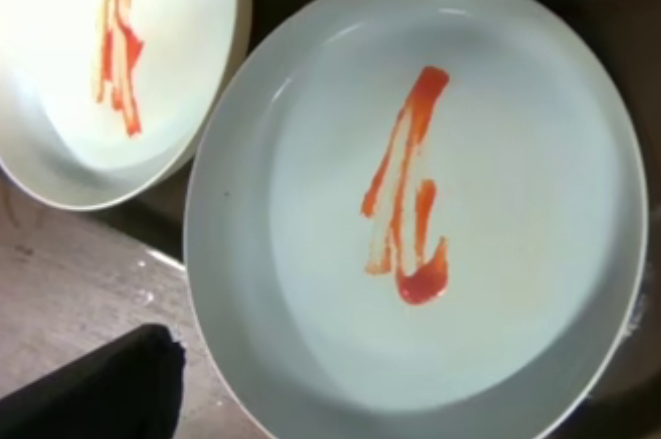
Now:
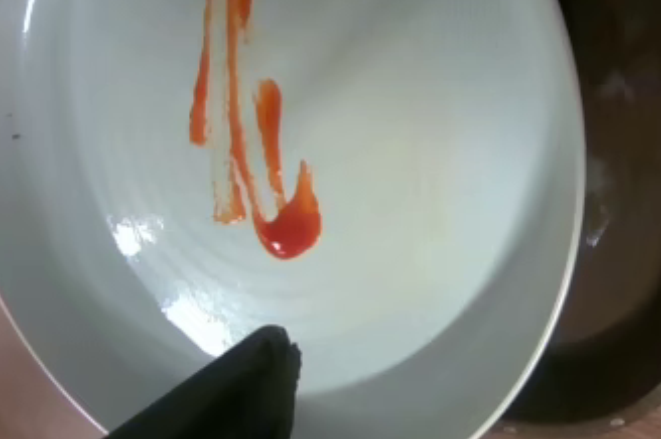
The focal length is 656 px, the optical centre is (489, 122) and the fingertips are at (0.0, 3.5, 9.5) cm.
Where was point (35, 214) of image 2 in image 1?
[226, 248]
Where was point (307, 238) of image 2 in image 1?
[433, 291]
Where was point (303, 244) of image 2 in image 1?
[429, 295]
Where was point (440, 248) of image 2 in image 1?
[530, 307]
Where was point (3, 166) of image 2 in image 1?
[213, 211]
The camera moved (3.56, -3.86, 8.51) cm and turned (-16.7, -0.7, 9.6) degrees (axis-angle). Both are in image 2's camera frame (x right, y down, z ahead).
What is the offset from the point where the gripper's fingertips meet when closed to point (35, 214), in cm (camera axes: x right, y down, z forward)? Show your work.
Same point in image 1: (226, 248)
Lens distortion: small
With the camera's turn undone = (226, 248) rotated by (16.7, 0.7, -9.6) degrees = (249, 96)
Shift in x = 249 - 35 = 214 px
Pixels from centre = 249 - 489 = -240 px
Depth = (focal length * move right - pixels from centre * move ahead) / shift = (656 * 3.56 - (-240) * 8.51) / 214 = (2335.36 - (-2042.4)) / 214 = 4377.76 / 214 = 20.5 cm
Right of the camera ≈ -14.4 cm
Down from the camera ≈ 2.9 cm
From the fingertips = (right, down, depth) - fingertips = (-14.4, 2.9, 20.5) - (0.0, 3.5, 9.5) = (-14.4, -0.6, 11.0) cm
Between the fingers? no
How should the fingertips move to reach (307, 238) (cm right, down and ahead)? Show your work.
Same point in image 1: (433, 291)
Lens distortion: small
With the camera's turn undone = (433, 291) rotated by (16.7, 0.7, -9.6) degrees = (455, 103)
Shift in x = 455 - 307 = 148 px
Pixels from centre = 455 - 489 = -34 px
Depth = (focal length * move right - pixels from centre * move ahead) / shift = (656 * 3.56 - (-34) * 8.51) / 148 = (2335.36 - (-289.34)) / 148 = 2624.7 / 148 = 17.7 cm
Right of the camera = (x - centre x) * depth / focal length = (307 - 489) * 17.7 / 656 = -4.9 cm
Down from the camera = (y - centre y) * depth / focal length = (238 - 122) * 17.7 / 656 = 3.1 cm
From the fingertips = (right, down, depth) - fingertips = (-4.9, 3.1, 17.7) - (0.0, 3.5, 9.5) = (-4.9, -0.4, 8.2) cm
Between the fingers? no
